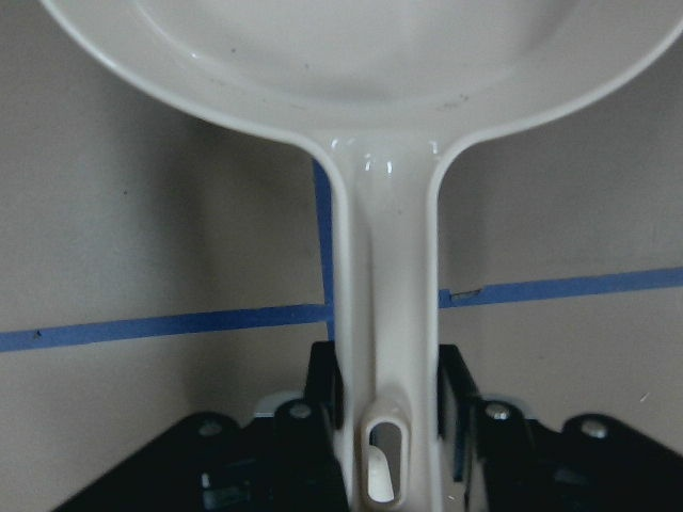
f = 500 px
Operator: Report the depth value at pixel 513,38. [mm]
Robot: about 201 mm
Operator: Is pixel 474,307 further away from the camera than pixel 401,109?
Robot: yes
Operator: What's the camera depth reading for pixel 559,142, in mm?
Robot: about 219 mm
Operator: dist pixel 513,38 to pixel 474,307, in mm?
Robot: about 120 mm
Operator: For the log: distance between pixel 559,142 and pixel 234,223, in mm?
Robot: about 148 mm
Operator: Could you work out the distance between pixel 18,300 and pixel 187,212, in mm?
Robot: about 90 mm
